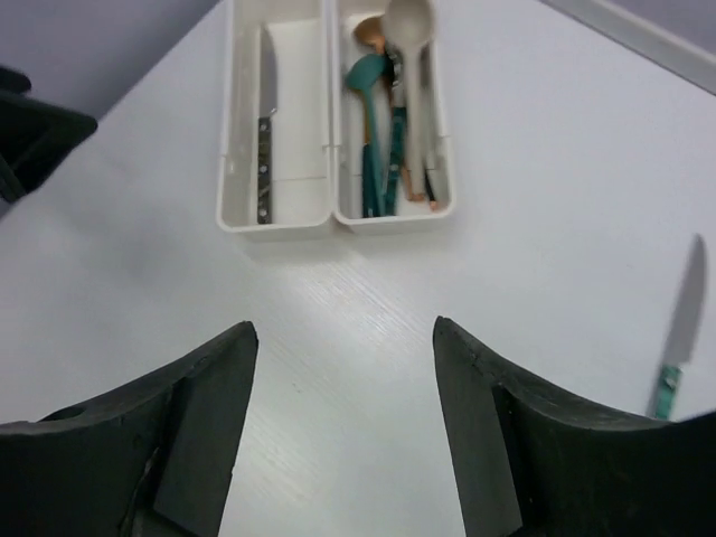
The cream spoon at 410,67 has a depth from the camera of 38.2 cm.
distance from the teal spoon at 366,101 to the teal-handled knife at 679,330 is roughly 34.1 cm
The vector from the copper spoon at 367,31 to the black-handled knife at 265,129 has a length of 14.4 cm.
